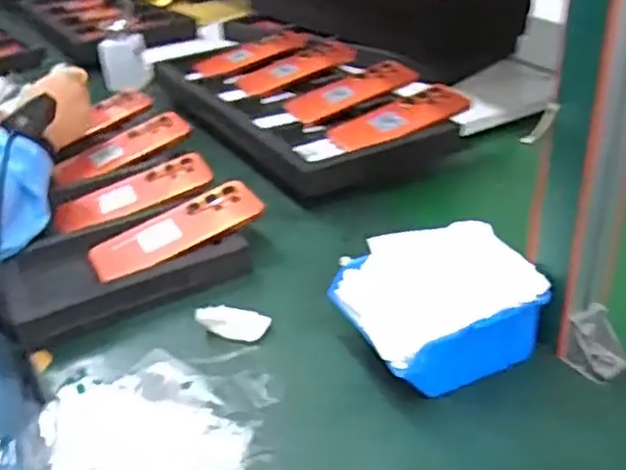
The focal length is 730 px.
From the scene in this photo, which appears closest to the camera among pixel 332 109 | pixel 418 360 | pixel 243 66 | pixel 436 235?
pixel 418 360

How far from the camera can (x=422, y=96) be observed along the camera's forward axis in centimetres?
90.3

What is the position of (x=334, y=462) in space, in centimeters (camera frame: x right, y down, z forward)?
(1.5, 16.1, 51.7)

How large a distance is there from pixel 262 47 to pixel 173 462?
29.34 inches

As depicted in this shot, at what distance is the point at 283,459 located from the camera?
51.5 centimetres

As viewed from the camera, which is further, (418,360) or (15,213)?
(15,213)

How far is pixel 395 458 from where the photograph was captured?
0.52 metres

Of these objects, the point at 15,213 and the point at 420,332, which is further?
the point at 15,213

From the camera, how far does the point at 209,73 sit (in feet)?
3.53

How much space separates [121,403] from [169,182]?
0.992ft

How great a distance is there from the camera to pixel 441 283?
566mm

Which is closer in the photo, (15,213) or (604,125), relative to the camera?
(604,125)

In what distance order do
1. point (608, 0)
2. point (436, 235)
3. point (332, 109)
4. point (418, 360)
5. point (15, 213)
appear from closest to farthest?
point (608, 0), point (418, 360), point (436, 235), point (15, 213), point (332, 109)

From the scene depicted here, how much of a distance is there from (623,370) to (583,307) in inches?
2.23

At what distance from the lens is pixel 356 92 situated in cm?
94.5

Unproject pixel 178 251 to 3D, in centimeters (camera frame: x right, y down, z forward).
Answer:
(-12.8, 1.6, 70.4)

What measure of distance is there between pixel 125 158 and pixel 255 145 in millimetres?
159

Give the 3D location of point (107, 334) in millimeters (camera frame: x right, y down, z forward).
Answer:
(-178, 86, 638)

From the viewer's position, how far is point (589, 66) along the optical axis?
46.3 centimetres

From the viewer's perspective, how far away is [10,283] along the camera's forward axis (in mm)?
689

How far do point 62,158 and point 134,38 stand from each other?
0.31 m

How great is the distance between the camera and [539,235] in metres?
0.56

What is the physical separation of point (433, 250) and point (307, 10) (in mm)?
836
